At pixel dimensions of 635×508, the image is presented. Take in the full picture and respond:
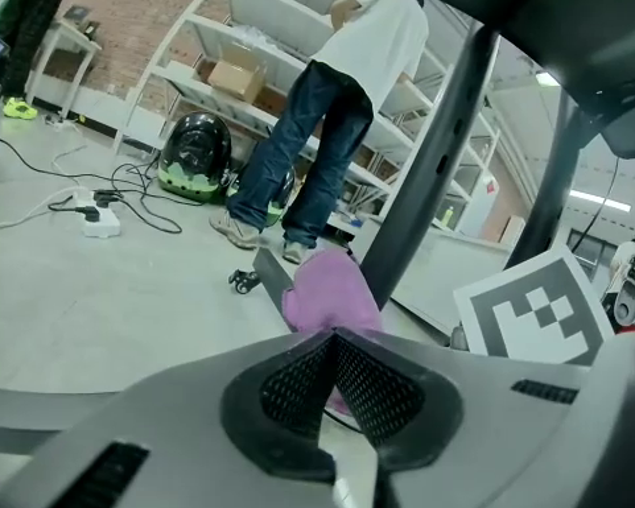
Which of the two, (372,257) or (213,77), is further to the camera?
(213,77)

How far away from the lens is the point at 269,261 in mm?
412

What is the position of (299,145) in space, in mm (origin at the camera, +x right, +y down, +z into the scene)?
(-66, -365, 613)

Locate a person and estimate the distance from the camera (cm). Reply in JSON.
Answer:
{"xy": [339, 98], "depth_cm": 61.5}

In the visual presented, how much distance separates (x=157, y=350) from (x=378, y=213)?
2.109 metres

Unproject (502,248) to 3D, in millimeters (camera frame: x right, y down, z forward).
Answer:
(601, -2, 505)

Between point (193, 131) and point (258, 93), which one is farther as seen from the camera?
point (258, 93)

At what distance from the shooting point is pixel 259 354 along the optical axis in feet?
0.273

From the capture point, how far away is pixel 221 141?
0.785m

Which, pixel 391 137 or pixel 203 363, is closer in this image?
pixel 203 363

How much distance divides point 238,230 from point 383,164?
1908 mm

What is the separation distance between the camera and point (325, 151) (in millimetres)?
707

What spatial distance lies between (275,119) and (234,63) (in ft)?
1.360

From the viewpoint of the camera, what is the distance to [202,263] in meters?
0.491

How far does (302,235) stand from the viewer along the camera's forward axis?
0.768m

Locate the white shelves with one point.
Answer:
(207,33)

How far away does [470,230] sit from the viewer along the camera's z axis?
6.603 ft

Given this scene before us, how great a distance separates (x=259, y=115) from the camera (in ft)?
3.421

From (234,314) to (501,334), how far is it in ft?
1.365
